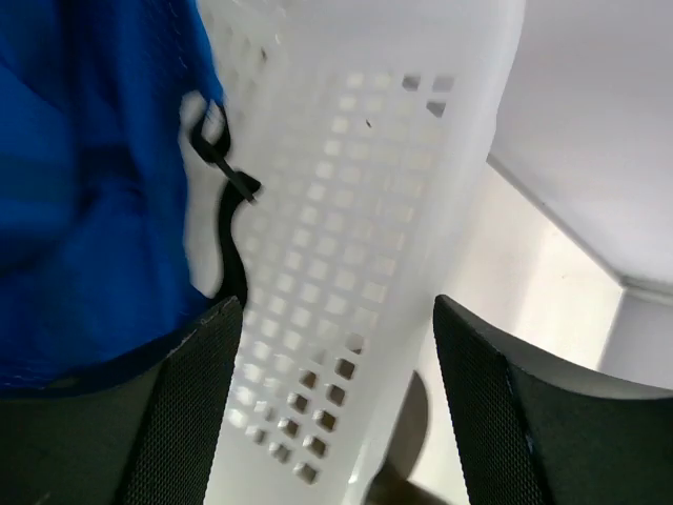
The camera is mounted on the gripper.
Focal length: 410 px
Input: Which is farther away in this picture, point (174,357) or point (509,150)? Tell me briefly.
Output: Point (509,150) is deeper.
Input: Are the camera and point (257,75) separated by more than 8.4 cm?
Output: Yes.
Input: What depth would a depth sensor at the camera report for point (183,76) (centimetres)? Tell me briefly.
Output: Around 14.9 cm.
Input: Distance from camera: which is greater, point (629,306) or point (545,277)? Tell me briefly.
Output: Point (629,306) is more distant.
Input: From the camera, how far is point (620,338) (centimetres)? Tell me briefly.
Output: It's roughly 71.5 cm from the lens.
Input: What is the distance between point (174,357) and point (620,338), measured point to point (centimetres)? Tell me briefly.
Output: Estimated: 82.9 cm.
